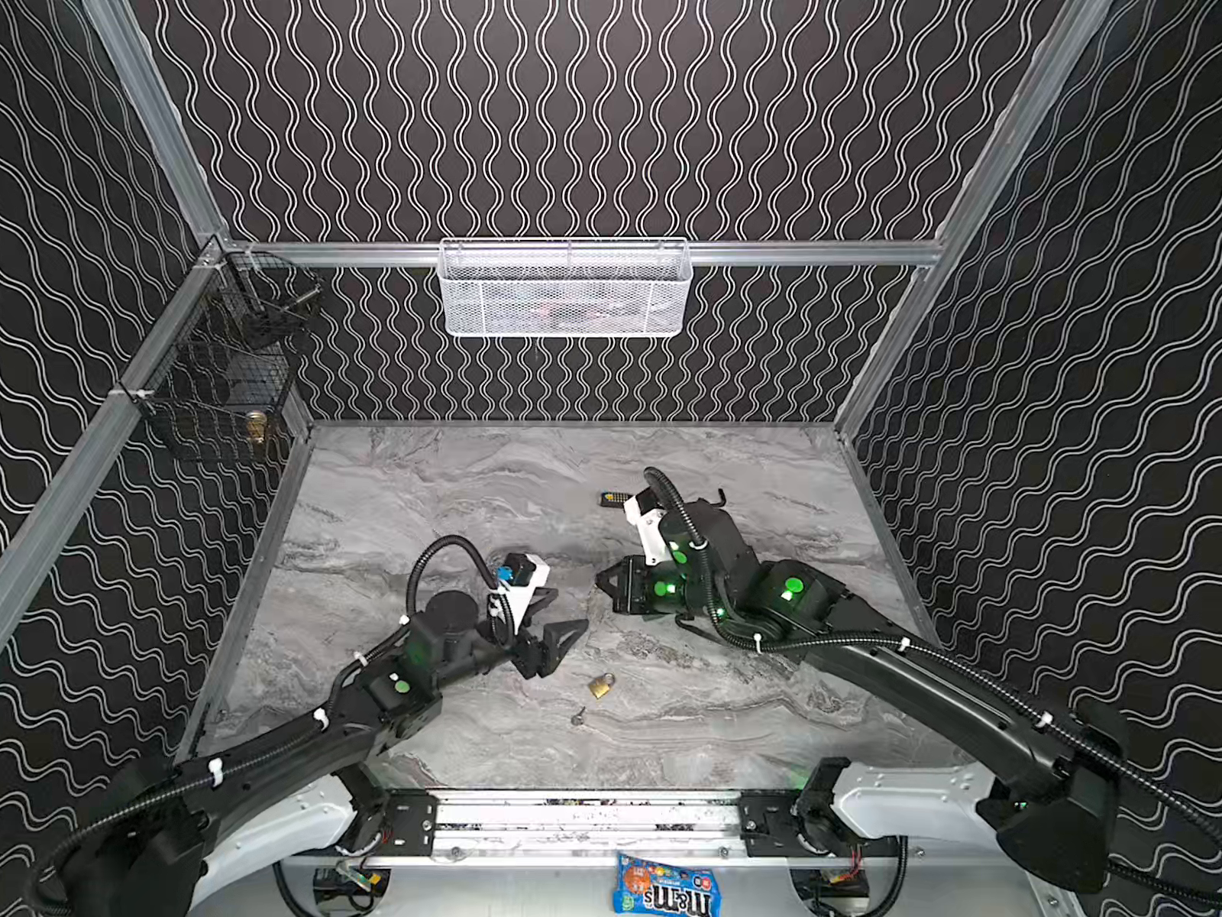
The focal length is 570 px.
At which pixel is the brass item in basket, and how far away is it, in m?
(256, 418), 0.828 m
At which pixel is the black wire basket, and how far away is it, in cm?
(219, 373), 95.4 cm
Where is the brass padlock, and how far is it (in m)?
(600, 686), 0.868 m
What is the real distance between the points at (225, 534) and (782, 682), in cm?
94.9
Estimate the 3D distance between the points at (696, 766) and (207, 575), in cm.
81.3
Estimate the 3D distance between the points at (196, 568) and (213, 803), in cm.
56.7
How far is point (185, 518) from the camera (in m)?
0.867
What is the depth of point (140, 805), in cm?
41.5
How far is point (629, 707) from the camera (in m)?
0.857
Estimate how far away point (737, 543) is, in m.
0.541
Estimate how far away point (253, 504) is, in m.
1.076
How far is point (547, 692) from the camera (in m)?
0.875
